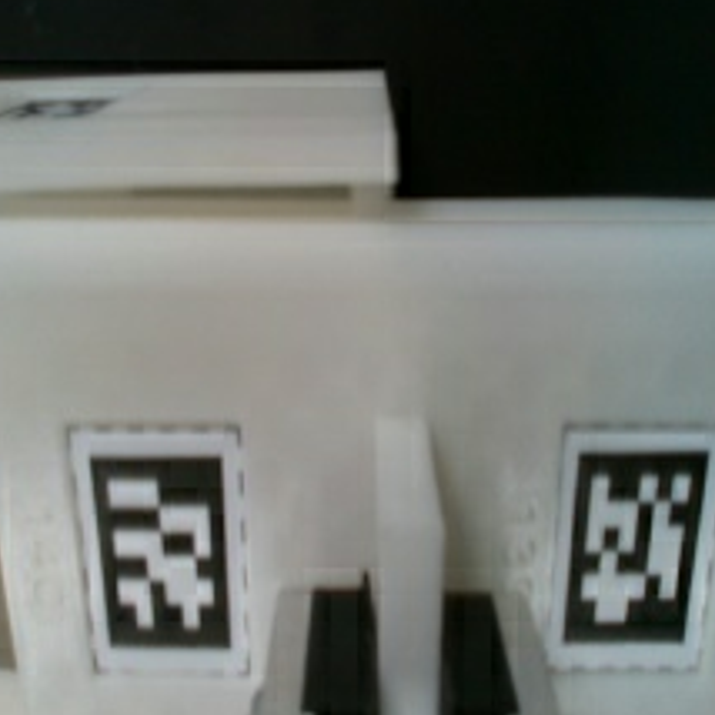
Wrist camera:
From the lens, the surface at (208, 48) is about 12.3 centimetres away.
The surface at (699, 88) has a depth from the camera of 12.2 centimetres.
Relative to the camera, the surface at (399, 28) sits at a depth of 12.1 centimetres.
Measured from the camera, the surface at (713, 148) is 12.5 centimetres away.
